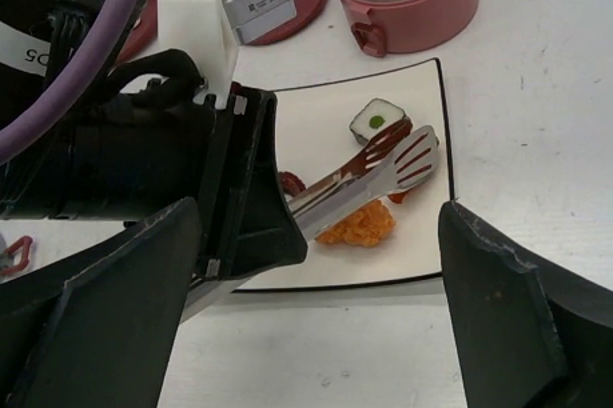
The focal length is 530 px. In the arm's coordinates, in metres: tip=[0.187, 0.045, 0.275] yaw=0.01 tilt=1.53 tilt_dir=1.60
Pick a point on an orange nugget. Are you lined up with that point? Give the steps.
Orange nugget: at (370, 223)
Where the gripper would land if it went straight down: (443, 404)
Error right in the image ≈ -0.036 m
Error up in the image ≈ 0.120 m
Image right, in the arm's axes = (cos(yaw), sin(yaw)) = (cos(0.01), sin(0.01)) = (1.000, 0.010)
Image up, in the arm's axes = (-sin(yaw), cos(yaw)) = (-0.010, 1.000)
Move = error right * image right + error up * image up = -0.036 * (1.000, 0.010) + 0.120 * (-0.010, 1.000) = (-0.037, 0.120) m
New position = tip + move = (0.187, 0.045) + (-0.037, 0.120) = (0.150, 0.165) m
Distance to move = sqrt((-0.037)^2 + 0.120^2) = 0.126 m
Lined up (within 0.02 m)? 0.126 >= 0.02, so no
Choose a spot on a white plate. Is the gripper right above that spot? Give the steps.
White plate: at (317, 140)
Where the gripper would land if it went straight down: (443, 404)
Error right in the image ≈ -0.093 m
Error up in the image ≈ 0.234 m
Image right, in the arm's axes = (cos(yaw), sin(yaw)) = (cos(0.01), sin(0.01)) = (1.000, 0.010)
Image up, in the arm's axes = (-sin(yaw), cos(yaw)) = (-0.010, 1.000)
Move = error right * image right + error up * image up = -0.093 * (1.000, 0.010) + 0.234 * (-0.010, 1.000) = (-0.095, 0.233) m
New position = tip + move = (0.187, 0.045) + (-0.095, 0.233) = (0.092, 0.278) m
Distance to move = sqrt((-0.095)^2 + 0.233^2) = 0.252 m
Lined up (within 0.02 m)? 0.252 >= 0.02, so no
